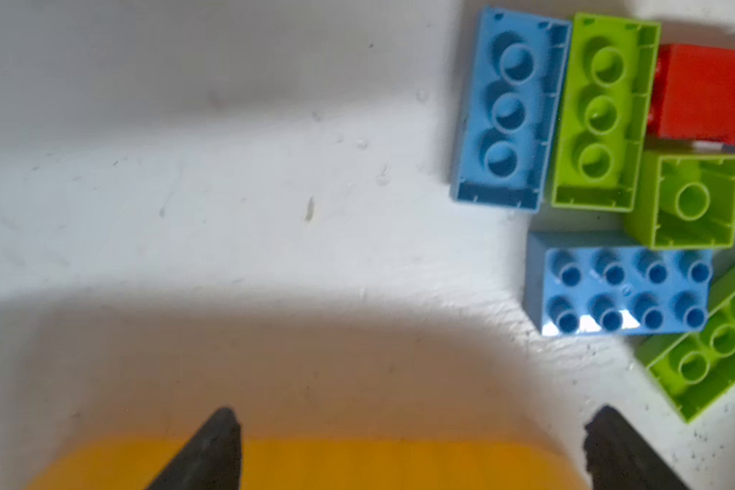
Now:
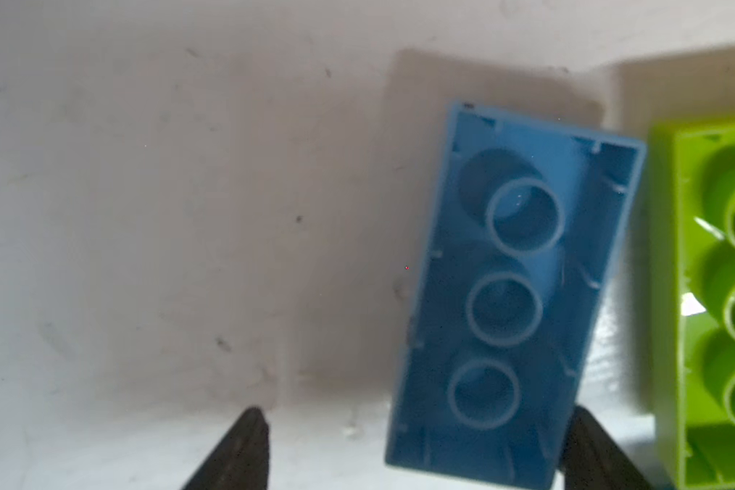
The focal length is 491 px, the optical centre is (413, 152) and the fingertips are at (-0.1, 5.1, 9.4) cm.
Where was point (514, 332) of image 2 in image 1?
[515, 126]
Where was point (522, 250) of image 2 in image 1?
[517, 81]
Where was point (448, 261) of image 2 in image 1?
[485, 88]
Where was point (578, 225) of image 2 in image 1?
[542, 67]
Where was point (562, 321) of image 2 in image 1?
[536, 119]
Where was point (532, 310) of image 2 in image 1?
[523, 113]
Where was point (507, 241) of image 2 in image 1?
[510, 76]
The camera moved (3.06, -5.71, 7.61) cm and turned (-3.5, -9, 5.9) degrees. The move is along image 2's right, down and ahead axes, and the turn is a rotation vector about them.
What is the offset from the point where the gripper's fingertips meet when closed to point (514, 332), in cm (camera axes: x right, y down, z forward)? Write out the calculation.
Match in image 1: (515, 126)
Lens distortion: small
With the camera's turn undone = (515, 126) rotated by (3.5, 9, -5.9) degrees = (595, 79)
Disparity in y = 79 - 332 = -253 px
Pixels from centre = 79 - 152 = -73 px
Depth = (focal length * move down - pixels from centre * move ahead) / disparity = (491 * (-5.71) - (-73) * 7.61) / (-253) = (-2803.61 - (-555.53)) / (-253) = -2248.08 / (-253) = 8.9 cm
Right of the camera ≈ 1.8 cm
Down from the camera ≈ 3.0 cm
Offset = (right, down, depth) - fingertips = (1.8, 3.0, 8.9) - (-0.1, 5.1, 9.4) = (1.9, -2.1, -0.5) cm
Between the fingers? no
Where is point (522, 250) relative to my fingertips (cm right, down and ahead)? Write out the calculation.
Match in image 1: (517, 81)
Lens distortion: small
With the camera's turn undone = (517, 81) rotated by (3.5, 9, -5.9) degrees = (593, 31)
Disparity in y = 31 - 250 = -219 px
Pixels from centre = 31 - 152 = -121 px
Depth = (focal length * move down - pixels from centre * move ahead) / disparity = (491 * (-5.71) - (-121) * 7.61) / (-219) = (-2803.61 - (-920.81)) / (-219) = -1882.8 / (-219) = 8.6 cm
Right of the camera = (x - centre x) * depth / focal length = (522 - 413) * 8.6 / 491 = 1.9 cm
Down from the camera = (y - centre y) * depth / focal length = (250 - 152) * 8.6 / 491 = 1.7 cm
Offset = (right, down, depth) - fingertips = (1.9, 1.7, 8.6) - (-0.1, 5.1, 9.4) = (2.0, -3.4, -0.8) cm
Between the fingers? no
